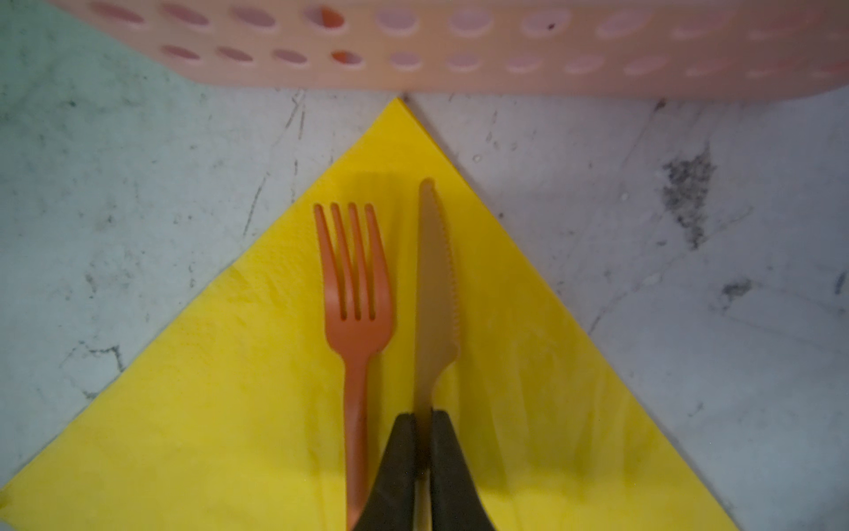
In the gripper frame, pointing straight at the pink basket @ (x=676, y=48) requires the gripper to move up.
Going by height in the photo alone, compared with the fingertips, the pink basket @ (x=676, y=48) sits higher.
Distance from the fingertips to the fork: 41mm.
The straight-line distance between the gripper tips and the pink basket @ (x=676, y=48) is 112mm.
